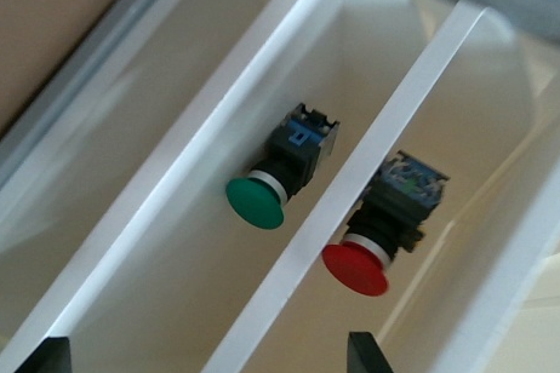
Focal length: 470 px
Verify: TCP axis passes within 3.6 centimetres of the drawer @ (335, 208).
nope
Verify: TCP axis passes within 3 centimetres of the green-capped button @ (275, 178).
nope
What distance is the green-capped button @ (275, 178) from the camera at? Say it as you would aloud.
twenty-six centimetres
For this image, determine the depth of the drawer @ (335, 208). Say it as you would aloud.
eighteen centimetres
